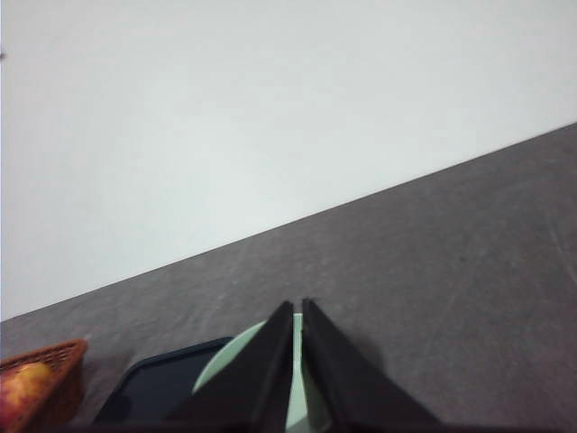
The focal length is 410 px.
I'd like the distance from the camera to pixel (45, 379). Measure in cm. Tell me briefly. The range from the camera to pixel (45, 379) is 47.3 cm.
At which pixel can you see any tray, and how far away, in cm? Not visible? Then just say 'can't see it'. (154, 389), 46.7 cm
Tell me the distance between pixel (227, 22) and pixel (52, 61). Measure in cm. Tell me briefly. In the real scene, pixel (227, 22) and pixel (52, 61) are separated by 31.9 cm, point to point.
